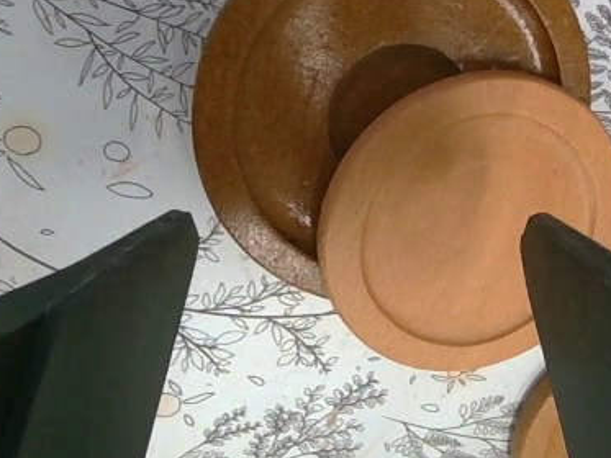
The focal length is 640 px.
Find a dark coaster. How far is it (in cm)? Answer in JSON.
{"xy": [279, 79], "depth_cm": 16.2}
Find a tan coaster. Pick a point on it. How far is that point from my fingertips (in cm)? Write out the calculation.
Where the fingertips would meet: pixel (356, 224), depth: about 14.9 cm
Tan coaster: pixel (472, 220), depth: about 17.5 cm
Ahead = object depth - fingertip depth = 17.5 - 14.9 = 2.6 cm
Right of the fingertips: about 3.1 cm
Down from the fingertips: about 0.2 cm
Total distance = sqrt(ahead^2 + right^2 + down^2) = sqrt(2.6^2 + 3.1^2 + 0.2^2) = 4.1 cm
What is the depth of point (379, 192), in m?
0.166
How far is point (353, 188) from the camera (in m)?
0.164
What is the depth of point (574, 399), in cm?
11.5
